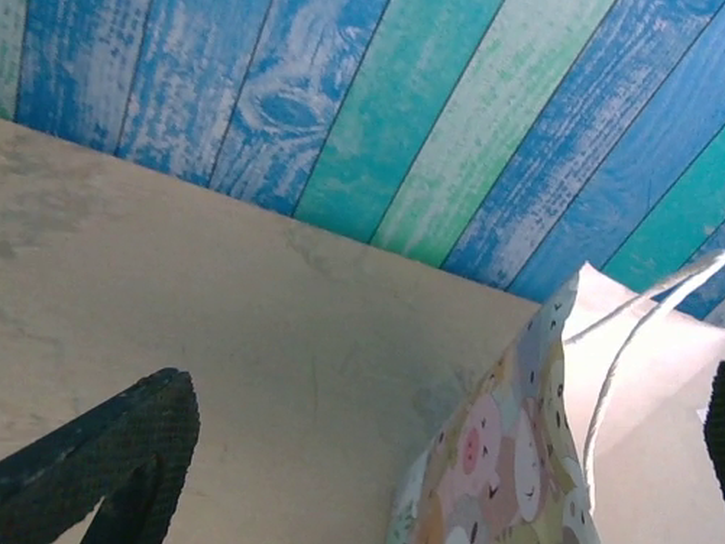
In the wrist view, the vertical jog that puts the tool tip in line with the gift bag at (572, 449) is 10.3 cm down.
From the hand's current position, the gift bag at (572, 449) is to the right.
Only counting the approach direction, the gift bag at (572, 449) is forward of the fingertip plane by 7.3 cm.
